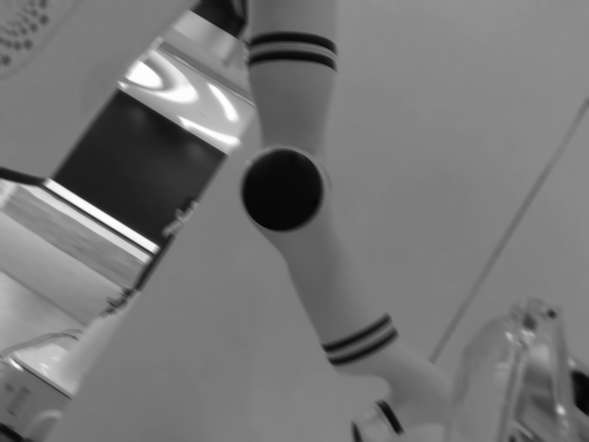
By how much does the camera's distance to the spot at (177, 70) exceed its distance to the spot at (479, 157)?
around 3616 millimetres
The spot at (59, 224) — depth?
around 4027 millimetres
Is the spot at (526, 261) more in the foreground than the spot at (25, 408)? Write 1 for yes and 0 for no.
1
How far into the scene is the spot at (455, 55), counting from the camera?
around 753 millimetres
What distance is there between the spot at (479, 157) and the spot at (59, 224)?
around 3833 millimetres
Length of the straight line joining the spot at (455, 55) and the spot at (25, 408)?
around 1680 millimetres
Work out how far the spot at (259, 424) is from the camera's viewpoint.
around 718 millimetres
